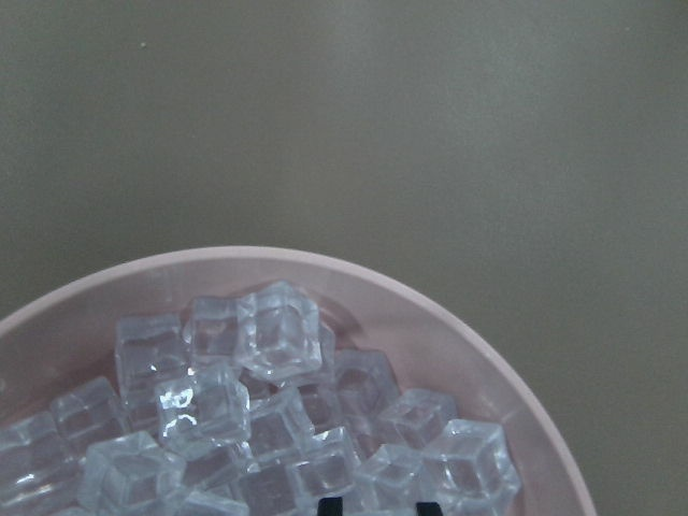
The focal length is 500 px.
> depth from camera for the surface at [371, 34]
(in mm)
285
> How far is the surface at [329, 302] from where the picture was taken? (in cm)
16.7
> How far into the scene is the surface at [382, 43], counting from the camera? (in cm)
28.4
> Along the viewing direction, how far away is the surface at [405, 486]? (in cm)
16.6
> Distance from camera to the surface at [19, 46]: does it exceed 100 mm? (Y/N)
Y
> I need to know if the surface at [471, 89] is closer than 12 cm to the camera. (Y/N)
N
